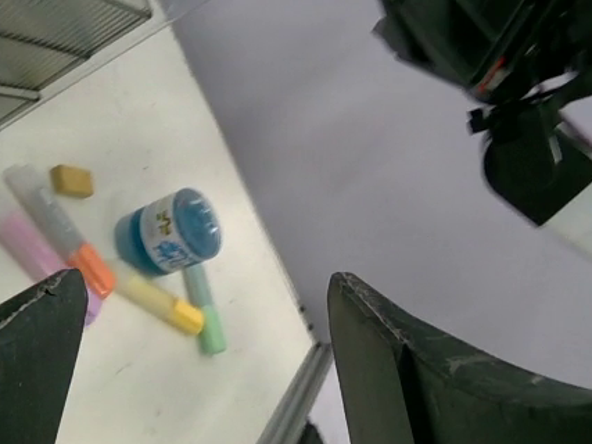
A list of the two items meant to run from left to right was accidentally written right to left. Which item heads that mistaken list, the yellow eraser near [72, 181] or the green highlighter near [211, 337]?
Answer: the green highlighter
If one sentence says the yellow eraser is not left of centre and another says the yellow eraser is not right of centre, which sentence is correct, the second or the first?
Answer: the second
